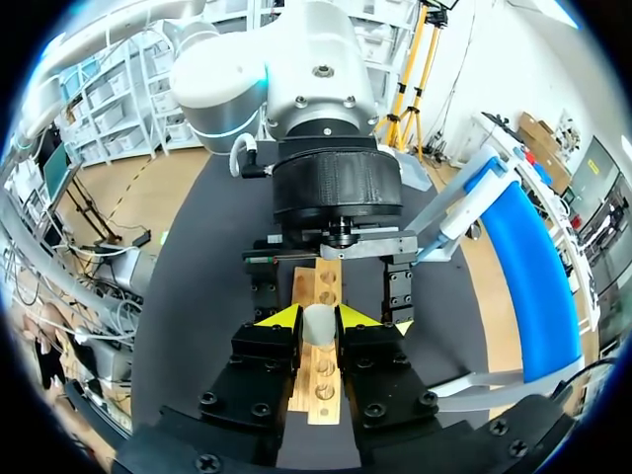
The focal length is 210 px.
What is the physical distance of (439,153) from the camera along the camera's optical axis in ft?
7.04

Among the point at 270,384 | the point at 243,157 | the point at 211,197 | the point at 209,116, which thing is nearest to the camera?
the point at 270,384

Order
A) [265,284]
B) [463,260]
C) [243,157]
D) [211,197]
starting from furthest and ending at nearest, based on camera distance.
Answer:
[243,157]
[211,197]
[463,260]
[265,284]

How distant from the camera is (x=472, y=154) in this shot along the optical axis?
7.014ft

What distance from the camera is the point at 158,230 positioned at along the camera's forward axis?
1252 mm

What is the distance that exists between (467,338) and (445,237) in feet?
0.81

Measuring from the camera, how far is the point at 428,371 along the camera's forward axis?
0.854ft

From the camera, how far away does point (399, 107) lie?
1369mm

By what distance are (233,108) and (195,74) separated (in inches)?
2.36

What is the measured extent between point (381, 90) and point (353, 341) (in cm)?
231.5

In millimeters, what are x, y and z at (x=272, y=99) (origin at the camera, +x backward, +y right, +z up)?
(-137, -38, 102)

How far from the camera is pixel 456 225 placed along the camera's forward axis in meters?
0.21

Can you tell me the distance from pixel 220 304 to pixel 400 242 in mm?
308

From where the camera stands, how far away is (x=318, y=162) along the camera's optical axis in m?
0.08

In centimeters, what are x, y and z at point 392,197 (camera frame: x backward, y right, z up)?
(-8.5, 3.1, 1.4)

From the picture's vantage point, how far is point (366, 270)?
37.8 cm

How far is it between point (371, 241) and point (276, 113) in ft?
0.39

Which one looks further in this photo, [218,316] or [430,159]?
[430,159]

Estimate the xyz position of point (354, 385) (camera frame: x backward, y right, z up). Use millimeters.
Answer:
(-68, 14, -64)

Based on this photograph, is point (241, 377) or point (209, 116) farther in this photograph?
point (209, 116)

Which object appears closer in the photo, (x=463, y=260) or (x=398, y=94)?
(x=463, y=260)

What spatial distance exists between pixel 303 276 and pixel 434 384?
0.31 m

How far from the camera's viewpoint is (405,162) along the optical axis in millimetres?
588
